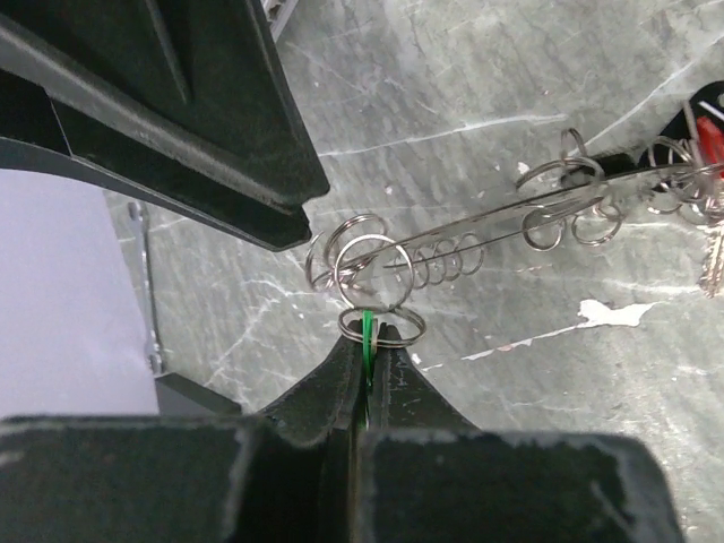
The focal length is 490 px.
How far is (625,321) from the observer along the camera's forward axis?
22.2cm

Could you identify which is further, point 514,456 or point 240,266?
point 240,266

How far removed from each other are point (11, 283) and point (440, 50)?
22.65 inches

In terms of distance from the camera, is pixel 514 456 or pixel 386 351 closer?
pixel 514 456

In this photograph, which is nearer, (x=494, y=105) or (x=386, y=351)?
(x=386, y=351)

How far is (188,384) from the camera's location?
0.58 meters

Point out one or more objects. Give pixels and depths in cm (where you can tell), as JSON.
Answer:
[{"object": "red key", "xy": [713, 141], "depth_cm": 17.7}, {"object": "silver key", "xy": [716, 255], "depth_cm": 19.1}, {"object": "green key", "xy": [367, 328], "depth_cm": 13.2}, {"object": "keyring", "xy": [490, 218]}, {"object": "black key", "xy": [720, 104], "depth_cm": 18.1}]

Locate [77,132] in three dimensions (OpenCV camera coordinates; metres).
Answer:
(-0.076, -0.037, 0.137)

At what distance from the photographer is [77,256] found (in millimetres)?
652

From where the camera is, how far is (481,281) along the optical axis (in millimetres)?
276

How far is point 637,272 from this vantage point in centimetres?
21.4

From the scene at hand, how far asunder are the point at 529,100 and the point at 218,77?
0.565 feet

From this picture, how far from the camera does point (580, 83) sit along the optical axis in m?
0.22

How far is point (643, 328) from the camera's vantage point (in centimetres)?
21.7

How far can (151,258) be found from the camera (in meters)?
0.61

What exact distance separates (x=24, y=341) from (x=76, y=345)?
0.171ft

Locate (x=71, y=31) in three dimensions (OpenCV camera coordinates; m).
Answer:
(-0.063, -0.053, 0.111)

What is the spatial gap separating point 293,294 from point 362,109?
165mm
